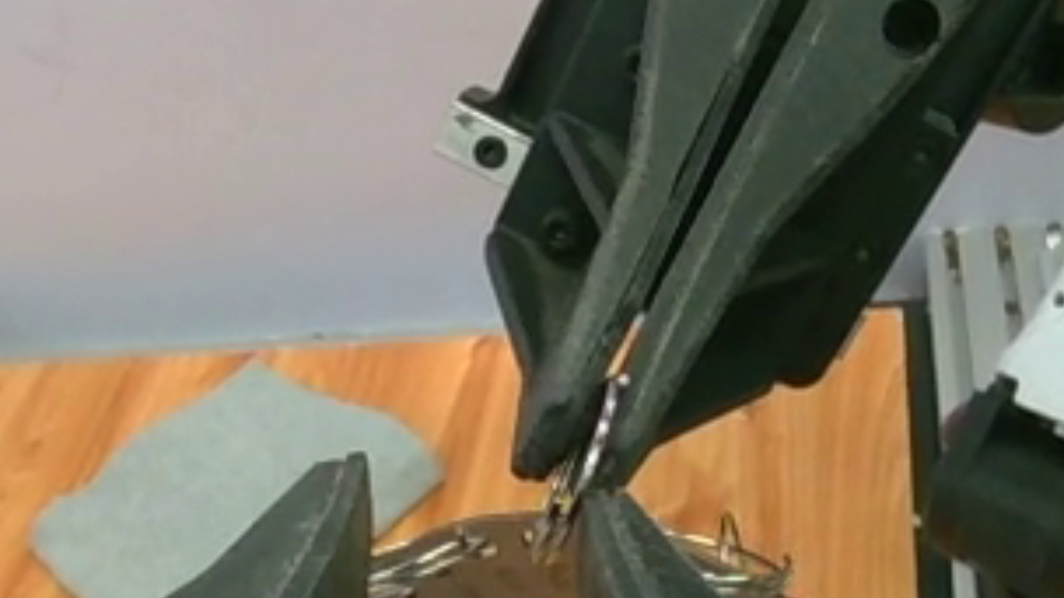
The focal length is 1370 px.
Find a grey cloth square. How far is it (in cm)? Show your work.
Location: (211, 463)
Opposite edges: (35, 548), (394, 419)
Size in pixels = sqrt((394 - 35)^2 + (548 - 419)^2) = 381 px
Actual size ≈ 22.6 cm
Depth = focal length * actual size / size in pixels = 1370 * 22.6 / 381 = 81.3 cm
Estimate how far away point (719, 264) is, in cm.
17.0
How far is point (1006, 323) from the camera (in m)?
0.770
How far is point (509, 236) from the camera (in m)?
0.223
